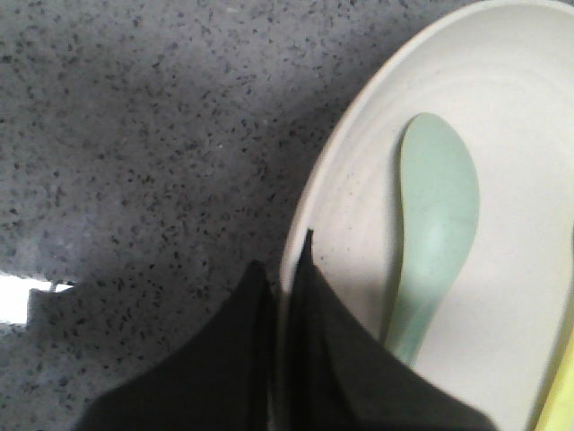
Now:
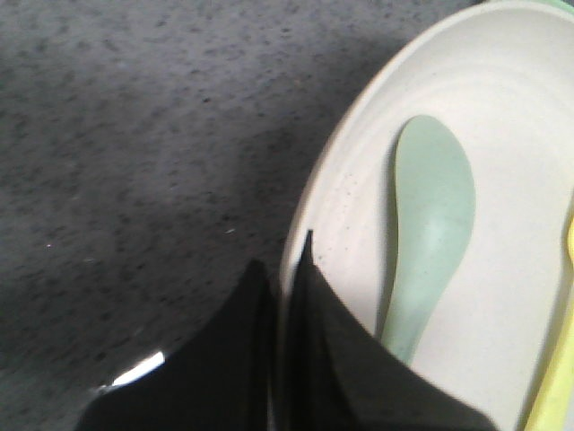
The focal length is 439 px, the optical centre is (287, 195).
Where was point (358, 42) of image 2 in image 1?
out of view
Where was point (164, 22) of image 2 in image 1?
out of view
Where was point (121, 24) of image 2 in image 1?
out of view
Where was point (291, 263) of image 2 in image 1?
moved
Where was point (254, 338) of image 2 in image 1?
on the gripper
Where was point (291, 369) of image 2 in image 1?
on the gripper
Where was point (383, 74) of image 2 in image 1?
moved
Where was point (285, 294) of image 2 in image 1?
on the gripper
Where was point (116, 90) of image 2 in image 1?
hidden
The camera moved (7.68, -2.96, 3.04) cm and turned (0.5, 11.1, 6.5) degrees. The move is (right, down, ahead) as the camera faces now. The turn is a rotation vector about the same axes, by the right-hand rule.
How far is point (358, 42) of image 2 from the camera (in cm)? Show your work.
In image 1: out of view, so can't triangulate
Depth by eye: about 23.1 cm
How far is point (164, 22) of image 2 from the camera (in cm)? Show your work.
In image 1: out of view, so can't triangulate
Depth by eye: about 18.4 cm
